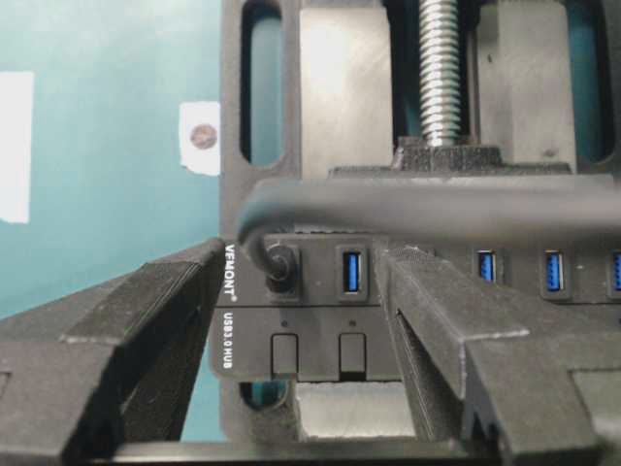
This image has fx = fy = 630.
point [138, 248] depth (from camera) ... 25.1 cm.
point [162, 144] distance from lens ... 25.5 cm.
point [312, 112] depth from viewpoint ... 22.6 cm.
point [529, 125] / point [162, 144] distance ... 14.1 cm.
